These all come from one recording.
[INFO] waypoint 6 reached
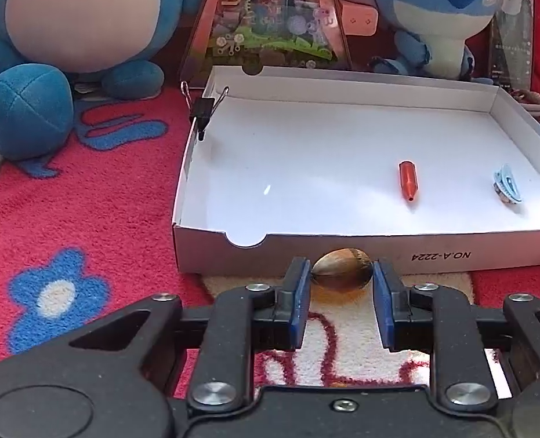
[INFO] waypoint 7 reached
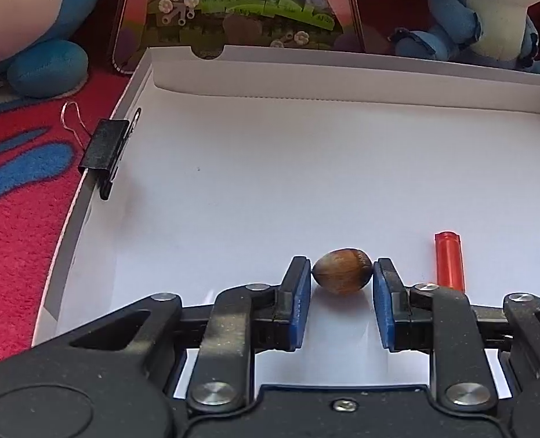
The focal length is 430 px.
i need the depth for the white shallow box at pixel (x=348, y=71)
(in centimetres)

25.4

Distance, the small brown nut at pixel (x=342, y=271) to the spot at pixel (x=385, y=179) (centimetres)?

8.3

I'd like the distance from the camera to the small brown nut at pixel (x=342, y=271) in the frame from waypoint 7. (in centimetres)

16.0

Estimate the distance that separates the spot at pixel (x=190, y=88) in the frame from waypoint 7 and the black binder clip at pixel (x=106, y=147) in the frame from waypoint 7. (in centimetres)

9.5

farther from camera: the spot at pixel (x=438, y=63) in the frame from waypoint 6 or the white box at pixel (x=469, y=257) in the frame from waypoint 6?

spot at pixel (x=438, y=63) in the frame from waypoint 6

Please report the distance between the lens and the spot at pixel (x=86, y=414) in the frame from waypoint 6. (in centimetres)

5.8

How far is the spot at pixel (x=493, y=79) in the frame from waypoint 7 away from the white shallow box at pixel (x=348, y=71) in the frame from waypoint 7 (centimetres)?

10.2

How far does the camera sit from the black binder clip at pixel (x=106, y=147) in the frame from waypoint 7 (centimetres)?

18.2

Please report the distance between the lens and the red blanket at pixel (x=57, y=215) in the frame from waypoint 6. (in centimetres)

26.6

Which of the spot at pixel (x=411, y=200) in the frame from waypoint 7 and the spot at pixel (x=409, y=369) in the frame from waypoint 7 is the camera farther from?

spot at pixel (x=411, y=200) in the frame from waypoint 7

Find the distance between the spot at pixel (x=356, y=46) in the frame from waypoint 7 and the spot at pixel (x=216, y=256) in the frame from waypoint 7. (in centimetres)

17.7

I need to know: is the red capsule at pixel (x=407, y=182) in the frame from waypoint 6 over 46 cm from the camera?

No.

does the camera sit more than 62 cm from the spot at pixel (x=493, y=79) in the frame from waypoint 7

No.

